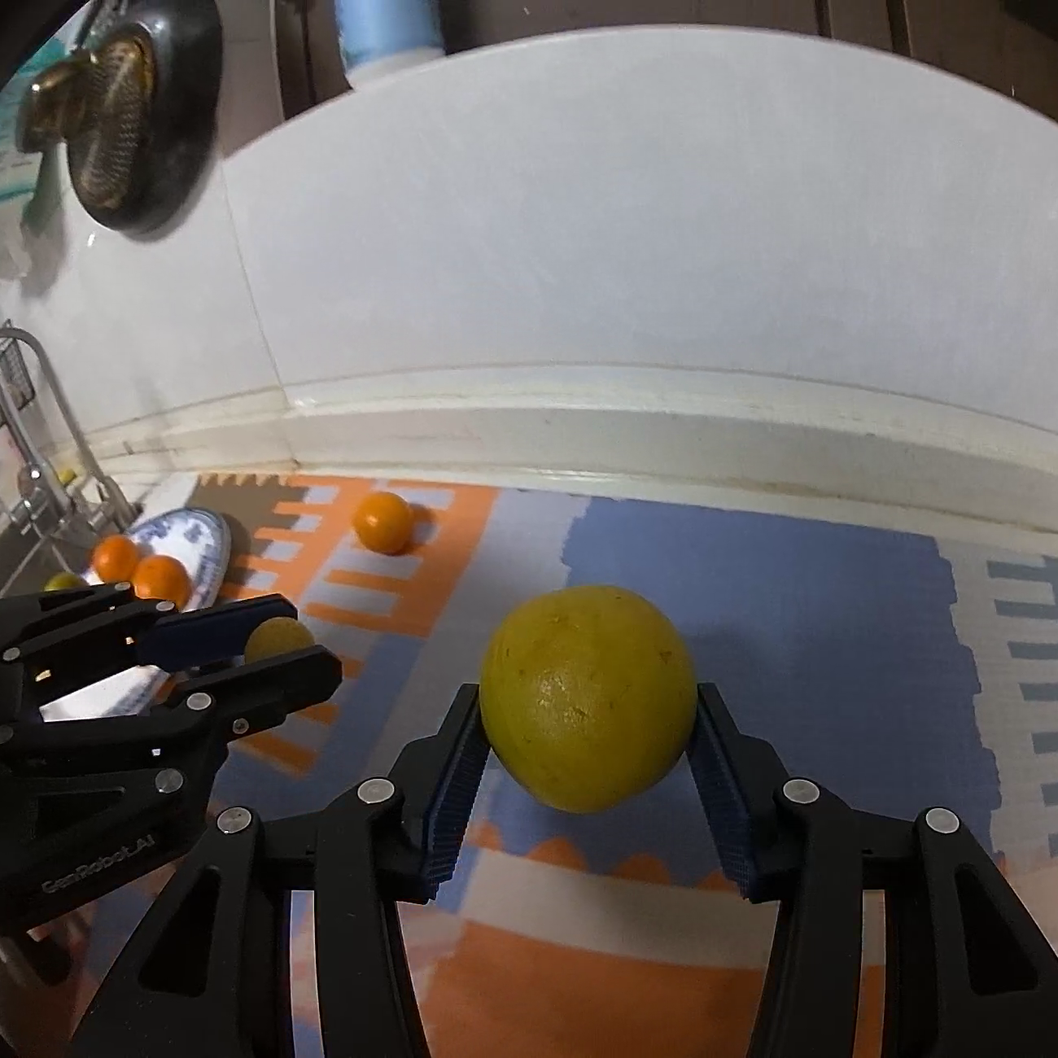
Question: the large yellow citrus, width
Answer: 4.5 cm

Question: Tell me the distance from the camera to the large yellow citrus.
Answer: 8.6 cm

